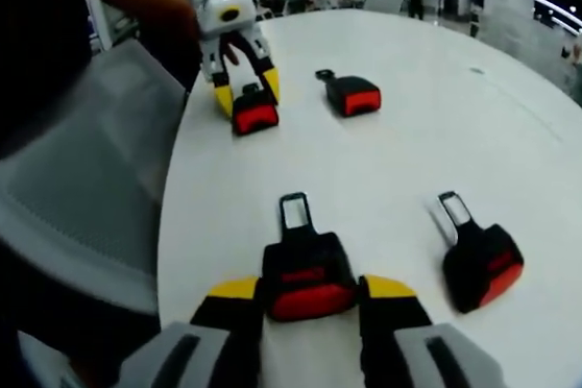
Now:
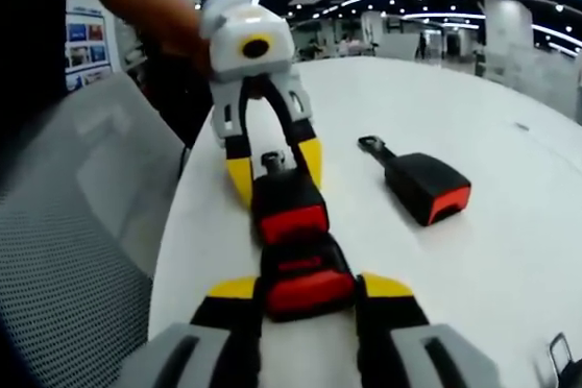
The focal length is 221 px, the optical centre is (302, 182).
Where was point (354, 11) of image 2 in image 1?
out of view
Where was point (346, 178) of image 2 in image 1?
[300, 95]
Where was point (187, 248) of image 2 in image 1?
[191, 144]
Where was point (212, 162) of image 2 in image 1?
[205, 94]
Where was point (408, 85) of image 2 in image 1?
[379, 34]
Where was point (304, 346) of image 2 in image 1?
[257, 178]
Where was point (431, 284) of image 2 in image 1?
[343, 148]
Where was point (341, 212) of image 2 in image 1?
[292, 113]
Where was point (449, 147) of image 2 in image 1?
[391, 77]
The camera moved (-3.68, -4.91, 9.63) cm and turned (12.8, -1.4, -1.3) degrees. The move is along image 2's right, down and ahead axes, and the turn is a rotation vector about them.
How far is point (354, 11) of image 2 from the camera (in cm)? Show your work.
Same point in image 1: out of view, so can't triangulate
Depth ≈ 451.8 cm
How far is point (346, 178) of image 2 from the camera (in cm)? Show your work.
Same point in image 1: (300, 95)
Lens distortion: small
With the camera's turn undone = (300, 95) rotated by (-12.8, 1.4, 1.3) degrees = (307, 148)
Shift in x = 307 - 346 = -39 px
Pixels from centre = 307 - 302 = 5 px
Depth = (focal length · move right - pixels from centre · move ahead) / shift = (221 · (-3.68) - 5 · 9.63) / (-39) = (-813.28 - 48.15) / (-39) = -861.43 / (-39) = 22.1 cm
